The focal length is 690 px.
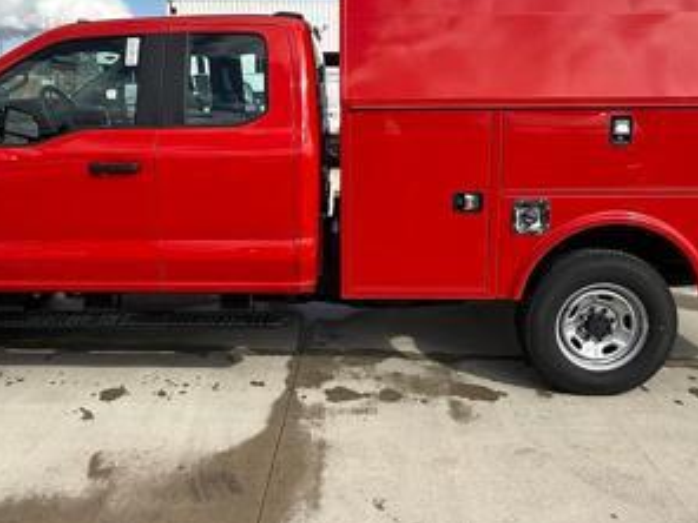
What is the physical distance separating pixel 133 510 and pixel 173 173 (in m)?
1.65

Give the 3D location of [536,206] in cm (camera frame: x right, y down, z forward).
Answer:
(100, -31, 373)

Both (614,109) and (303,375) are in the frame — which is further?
(303,375)

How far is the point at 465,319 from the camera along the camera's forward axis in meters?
5.27

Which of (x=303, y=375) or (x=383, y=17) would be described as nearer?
(x=383, y=17)

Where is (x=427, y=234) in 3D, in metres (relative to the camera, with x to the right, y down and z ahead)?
(0.43, -0.16, 3.82)

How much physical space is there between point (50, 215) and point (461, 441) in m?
2.47

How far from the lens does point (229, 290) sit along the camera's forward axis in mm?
3907

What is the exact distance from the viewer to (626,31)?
347 centimetres

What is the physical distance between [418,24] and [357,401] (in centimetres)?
206

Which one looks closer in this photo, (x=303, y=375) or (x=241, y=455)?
(x=241, y=455)

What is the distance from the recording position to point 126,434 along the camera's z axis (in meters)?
3.59

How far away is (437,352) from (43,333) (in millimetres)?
2729

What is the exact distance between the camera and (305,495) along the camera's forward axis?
312 centimetres

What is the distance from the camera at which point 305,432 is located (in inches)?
143

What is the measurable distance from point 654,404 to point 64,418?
10.5 ft

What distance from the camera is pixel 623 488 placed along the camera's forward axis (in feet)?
10.6

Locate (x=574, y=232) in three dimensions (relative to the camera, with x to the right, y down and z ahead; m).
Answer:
(1.20, -0.17, 3.76)

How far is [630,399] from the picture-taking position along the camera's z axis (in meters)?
4.08

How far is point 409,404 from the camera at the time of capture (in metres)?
3.94

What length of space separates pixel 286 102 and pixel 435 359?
1.93 metres
